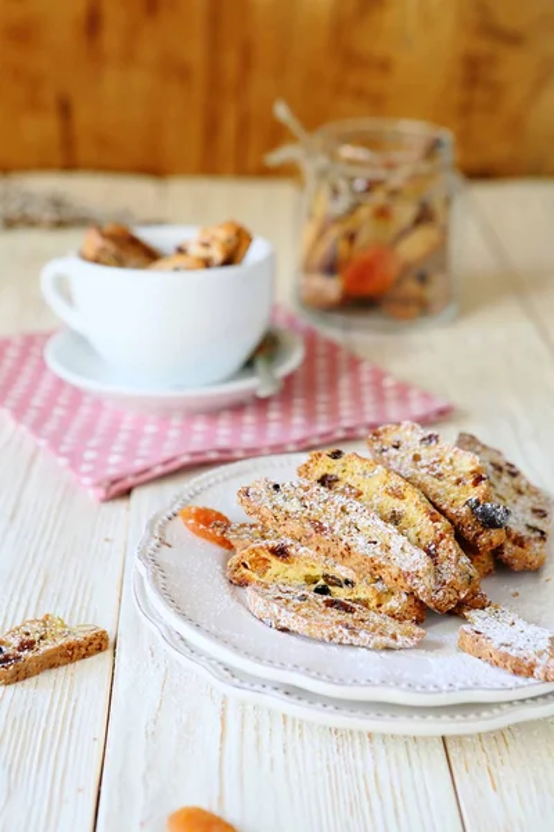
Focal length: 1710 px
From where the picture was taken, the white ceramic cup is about eighty-eight centimetres away.
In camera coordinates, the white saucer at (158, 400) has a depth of eighty-eight centimetres.
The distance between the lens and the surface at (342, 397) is ninety-three centimetres.
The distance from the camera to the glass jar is one hundred three centimetres.
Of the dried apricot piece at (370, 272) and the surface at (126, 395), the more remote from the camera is the dried apricot piece at (370, 272).
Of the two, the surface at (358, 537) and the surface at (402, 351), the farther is the surface at (402, 351).
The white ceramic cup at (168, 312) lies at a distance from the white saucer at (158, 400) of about five centimetres.
